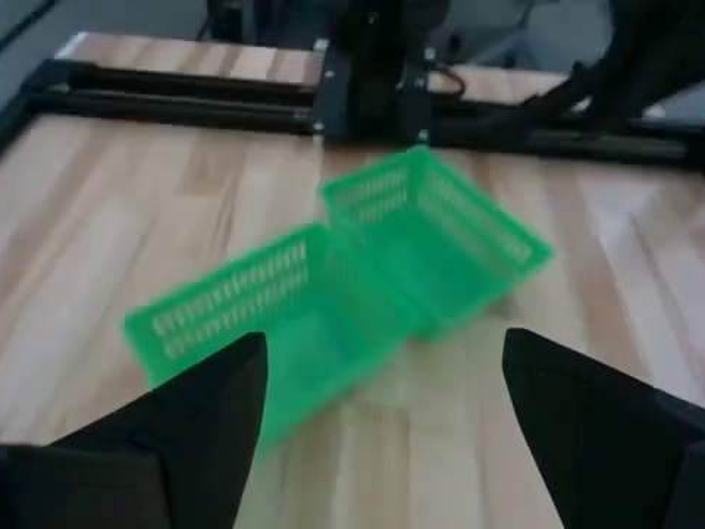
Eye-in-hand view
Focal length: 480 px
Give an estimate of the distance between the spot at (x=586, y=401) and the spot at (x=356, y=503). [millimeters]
248 millimetres
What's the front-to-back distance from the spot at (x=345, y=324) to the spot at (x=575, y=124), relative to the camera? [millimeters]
197 millimetres
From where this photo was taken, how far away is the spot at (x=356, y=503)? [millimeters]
288 millimetres
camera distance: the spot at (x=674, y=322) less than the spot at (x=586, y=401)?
no
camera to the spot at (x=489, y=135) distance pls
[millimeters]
538 millimetres
